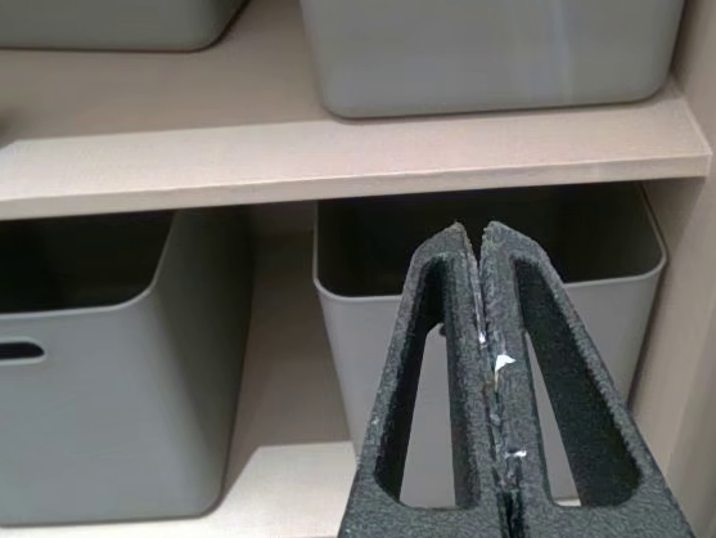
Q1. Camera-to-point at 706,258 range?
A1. ~521 millimetres.

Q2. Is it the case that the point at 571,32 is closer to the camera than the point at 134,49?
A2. Yes.

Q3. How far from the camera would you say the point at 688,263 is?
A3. ~553 millimetres.

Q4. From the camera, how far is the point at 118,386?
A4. ~655 millimetres.

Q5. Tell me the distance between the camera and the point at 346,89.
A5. ~530 millimetres.

